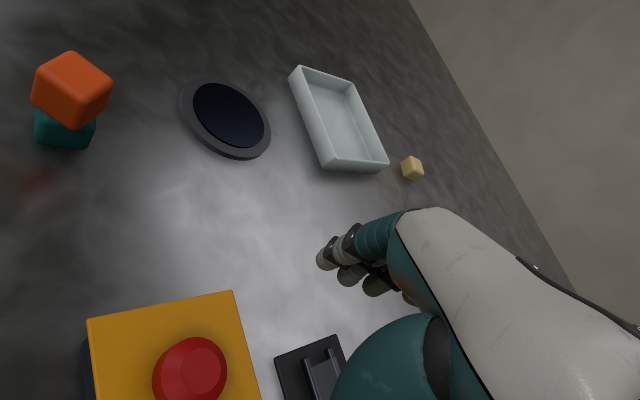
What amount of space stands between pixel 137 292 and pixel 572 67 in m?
3.698

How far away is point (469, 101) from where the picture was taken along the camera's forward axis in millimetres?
3635

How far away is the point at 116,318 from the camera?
24.9cm

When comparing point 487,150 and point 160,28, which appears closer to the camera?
point 160,28

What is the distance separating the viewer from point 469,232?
0.116 m

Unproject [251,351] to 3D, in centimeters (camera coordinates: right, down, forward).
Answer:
(-6.5, 14.3, 35.2)

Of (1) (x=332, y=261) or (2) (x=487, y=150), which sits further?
(2) (x=487, y=150)

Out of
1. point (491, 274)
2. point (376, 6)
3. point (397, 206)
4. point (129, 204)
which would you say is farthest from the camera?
point (376, 6)

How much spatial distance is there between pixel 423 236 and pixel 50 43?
0.425 meters

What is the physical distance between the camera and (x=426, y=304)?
0.103 meters

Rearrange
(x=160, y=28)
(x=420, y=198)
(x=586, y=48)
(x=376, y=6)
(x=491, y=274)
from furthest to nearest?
(x=586, y=48) > (x=376, y=6) > (x=420, y=198) > (x=160, y=28) > (x=491, y=274)

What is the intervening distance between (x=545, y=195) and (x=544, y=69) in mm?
1075

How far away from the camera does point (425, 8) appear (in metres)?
3.957

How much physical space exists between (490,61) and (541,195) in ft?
4.356

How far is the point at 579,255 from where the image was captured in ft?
9.897

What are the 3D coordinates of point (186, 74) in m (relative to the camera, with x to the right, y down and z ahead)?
(-0.169, -0.159, 0.471)

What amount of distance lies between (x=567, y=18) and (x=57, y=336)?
3908 millimetres

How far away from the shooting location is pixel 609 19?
9.415 feet

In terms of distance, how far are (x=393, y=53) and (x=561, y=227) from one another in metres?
2.826

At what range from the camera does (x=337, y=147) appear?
1.992ft

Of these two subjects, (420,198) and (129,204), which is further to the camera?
(420,198)

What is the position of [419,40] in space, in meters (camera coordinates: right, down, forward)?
(0.337, -0.540, 1.261)

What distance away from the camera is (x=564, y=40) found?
121.17 inches
